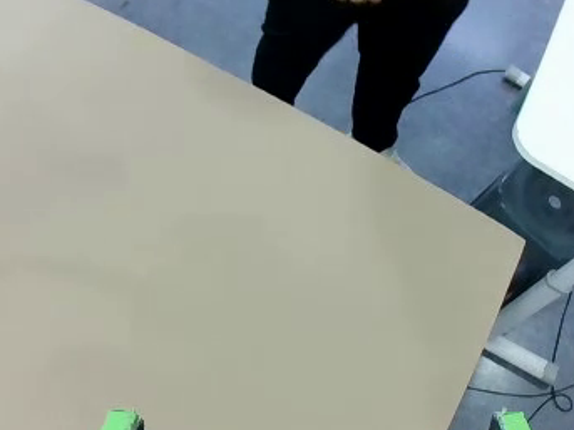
Q: Looking at this photo, what's the depth of the spot at pixel (193,296)?
(A) 35.6 cm
(B) 67.6 cm
A: (B) 67.6 cm
Q: Looking at this photo, what's the depth of the spot at pixel (99,186)?
(A) 118.6 cm
(B) 72.3 cm
(C) 44.1 cm
A: (B) 72.3 cm
Q: Looking at this photo, what's the depth of the spot at pixel (563,233)?
(A) 131.3 cm
(B) 73.8 cm
A: (A) 131.3 cm
Q: Looking at this photo, what's the depth of the spot at pixel (534,273)?
(A) 138.6 cm
(B) 80.6 cm
A: (A) 138.6 cm
Q: Looking at this photo, what's the depth of the spot at pixel (107,81)?
(A) 50.7 cm
(B) 32.4 cm
(C) 20.6 cm
(D) 79.5 cm
A: (D) 79.5 cm
Q: Looking at this photo, what's the depth of the spot at pixel (111,61)?
(A) 81.2 cm
(B) 16.8 cm
(C) 28.4 cm
(D) 48.0 cm
A: (A) 81.2 cm
Q: Tell me how far into the scene the spot at pixel (539,253) sits, measured from the camera.
(A) 132.4 cm
(B) 93.5 cm
A: (A) 132.4 cm
Q: How far is it from the spot at pixel (563,233) over to the spot at pixel (107,81)?
(A) 48.2 cm
(B) 105.1 cm
A: (B) 105.1 cm
